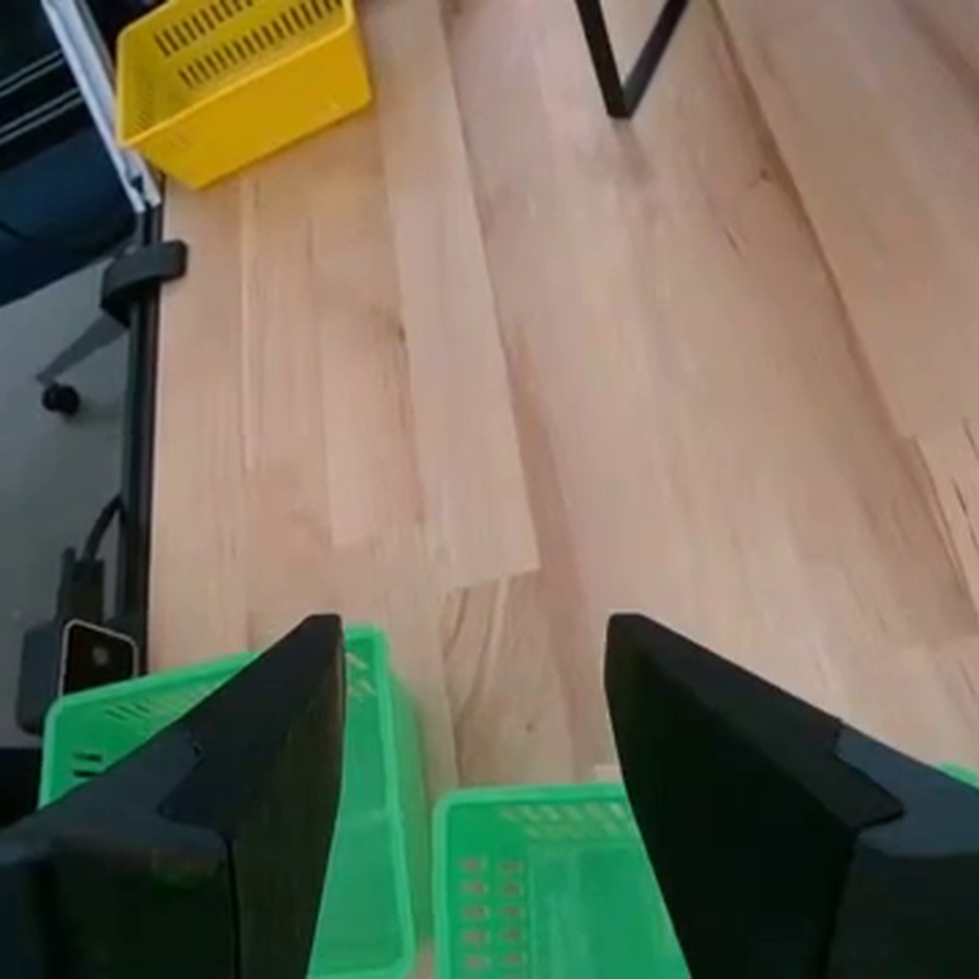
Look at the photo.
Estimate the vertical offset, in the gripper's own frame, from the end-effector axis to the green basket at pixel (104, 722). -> down: 15.7 centimeters
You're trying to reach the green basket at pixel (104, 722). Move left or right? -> left
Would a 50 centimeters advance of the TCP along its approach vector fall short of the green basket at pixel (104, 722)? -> no
